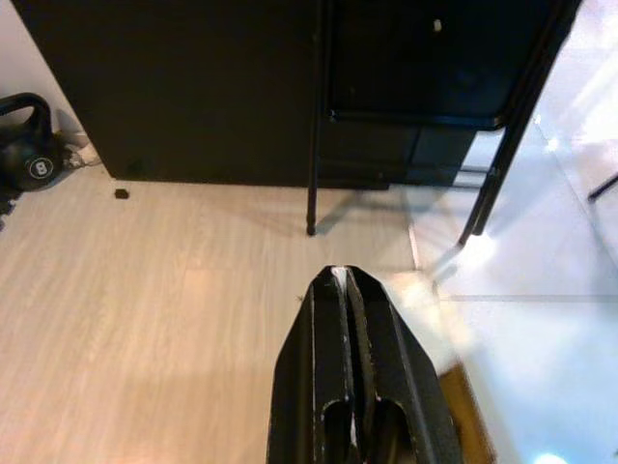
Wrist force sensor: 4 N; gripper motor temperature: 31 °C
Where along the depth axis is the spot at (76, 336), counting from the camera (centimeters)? 81.7 centimetres
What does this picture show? It shows a dark gripper pointing over a light wood-look floor that meets shiny pale tiles, with a large black panel and thin black legs ahead and a black kettlebell at the left.
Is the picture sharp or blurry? The picture is somewhat blurry, with bright glare on the shiny floor at the right.
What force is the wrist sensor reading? The wrist force sensor reads 4 N.
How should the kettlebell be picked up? Grip it firmly by its handle and lift slowly, since it is likely to be heavy.
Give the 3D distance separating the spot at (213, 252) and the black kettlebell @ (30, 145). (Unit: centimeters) 50.9 centimetres
